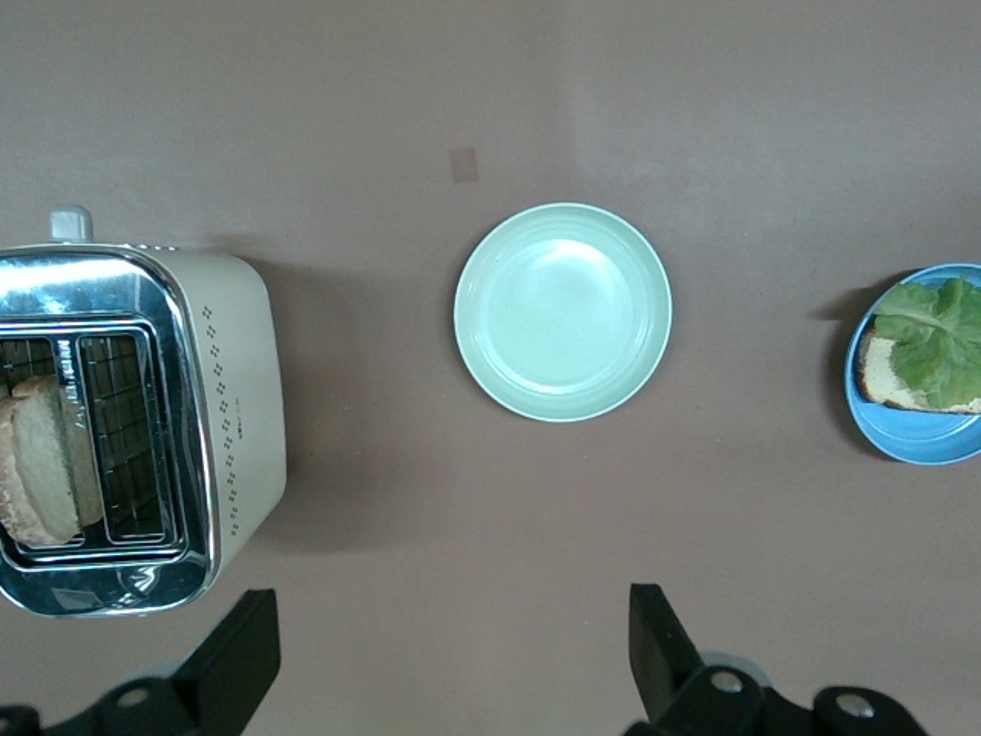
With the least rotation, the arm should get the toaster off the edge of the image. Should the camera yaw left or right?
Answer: Right.
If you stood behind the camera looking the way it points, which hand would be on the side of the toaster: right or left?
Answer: Left.
